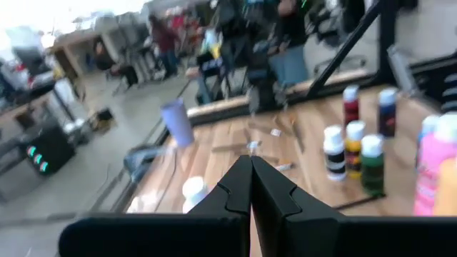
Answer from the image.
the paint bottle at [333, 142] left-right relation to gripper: Right
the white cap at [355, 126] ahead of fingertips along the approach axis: 26.9cm
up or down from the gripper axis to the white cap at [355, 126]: Down
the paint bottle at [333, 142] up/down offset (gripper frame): 9.7cm down
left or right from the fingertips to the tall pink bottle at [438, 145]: Right
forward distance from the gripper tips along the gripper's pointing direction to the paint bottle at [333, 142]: 26.4cm
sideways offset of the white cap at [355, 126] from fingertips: 20.0cm to the right
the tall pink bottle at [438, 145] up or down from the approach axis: Down
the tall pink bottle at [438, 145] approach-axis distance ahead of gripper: 12.7cm
